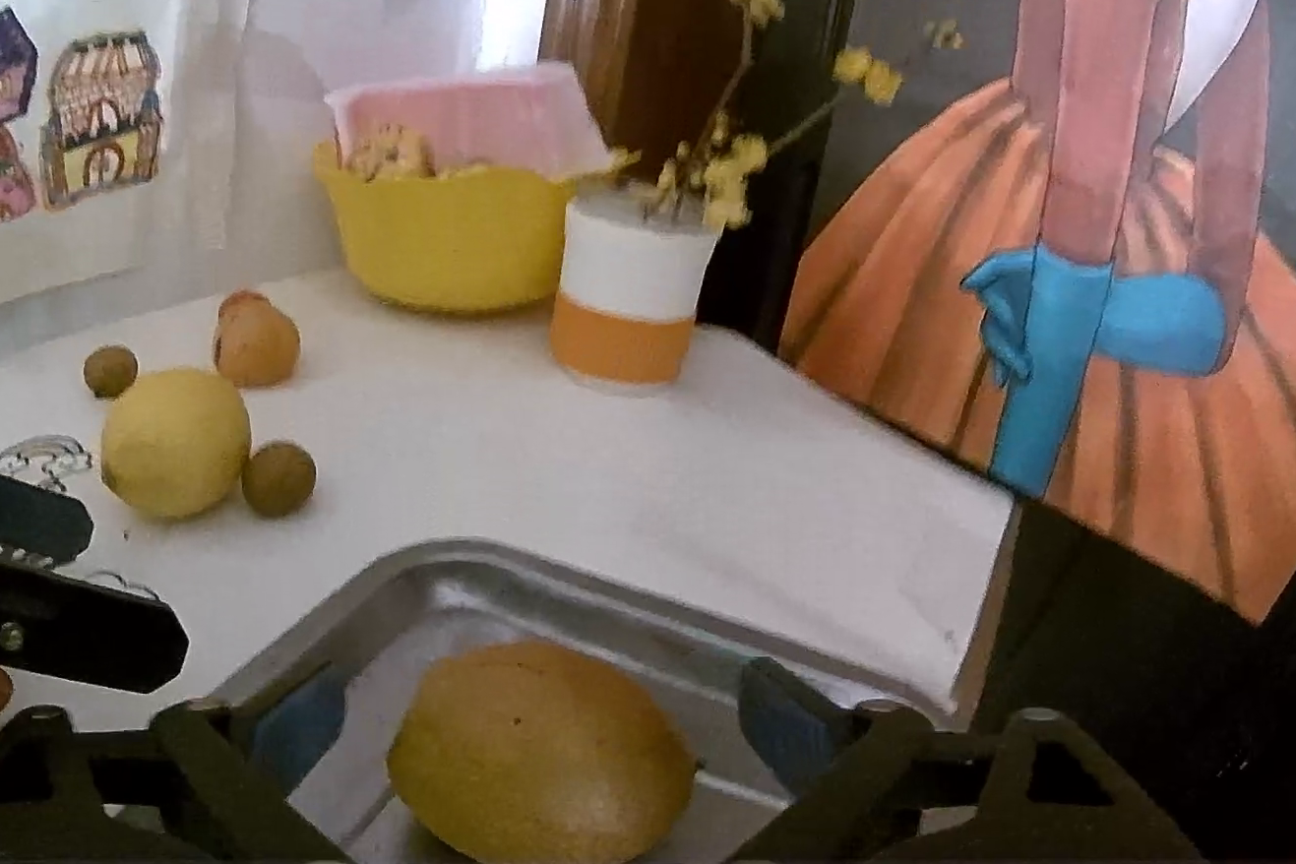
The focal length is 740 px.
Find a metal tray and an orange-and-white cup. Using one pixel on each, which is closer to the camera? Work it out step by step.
Metal tray: pixel (421, 605), depth ~ 23.6 cm
Orange-and-white cup: pixel (623, 321), depth ~ 37.6 cm
Compare the depths: 23.6 < 37.6
Closer to the camera: metal tray
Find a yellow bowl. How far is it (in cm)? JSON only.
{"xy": [475, 241], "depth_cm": 39.6}
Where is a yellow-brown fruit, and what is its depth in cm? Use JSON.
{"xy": [530, 757], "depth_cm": 14.0}
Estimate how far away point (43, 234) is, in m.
0.329
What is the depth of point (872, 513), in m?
0.331
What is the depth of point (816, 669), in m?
0.211
